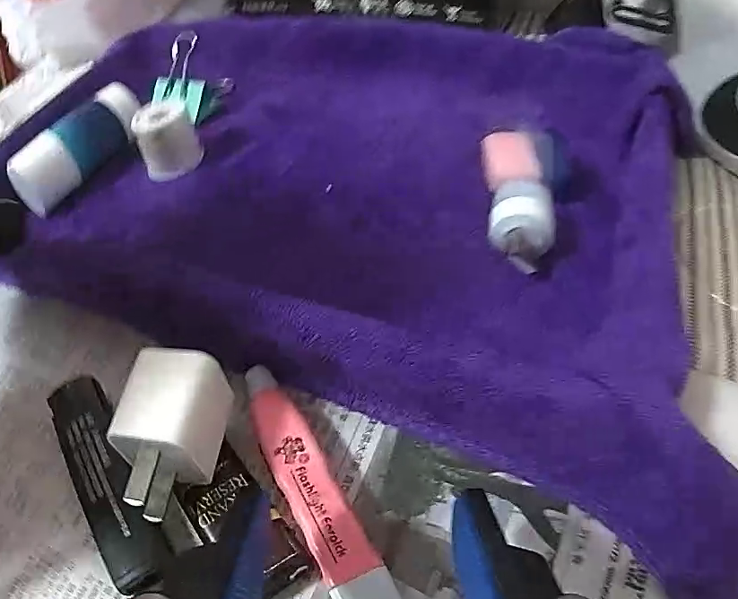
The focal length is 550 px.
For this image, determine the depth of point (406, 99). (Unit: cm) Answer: 28.2
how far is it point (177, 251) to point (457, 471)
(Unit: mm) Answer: 144
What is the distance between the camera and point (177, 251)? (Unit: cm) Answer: 22.2
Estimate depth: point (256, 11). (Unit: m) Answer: 0.396
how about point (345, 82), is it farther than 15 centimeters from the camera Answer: Yes.
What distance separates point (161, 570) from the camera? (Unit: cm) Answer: 13.1
